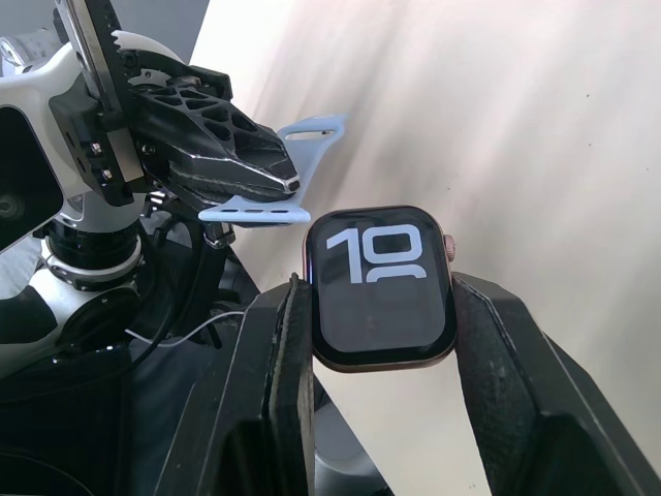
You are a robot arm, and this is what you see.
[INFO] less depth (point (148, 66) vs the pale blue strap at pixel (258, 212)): The pale blue strap at pixel (258, 212)
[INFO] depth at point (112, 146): 13 cm
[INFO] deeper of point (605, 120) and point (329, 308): Point (605, 120)
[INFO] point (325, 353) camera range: 9 cm
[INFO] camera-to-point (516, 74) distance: 17 cm
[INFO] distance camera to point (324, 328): 9 cm
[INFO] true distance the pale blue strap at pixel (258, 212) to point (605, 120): 12 cm
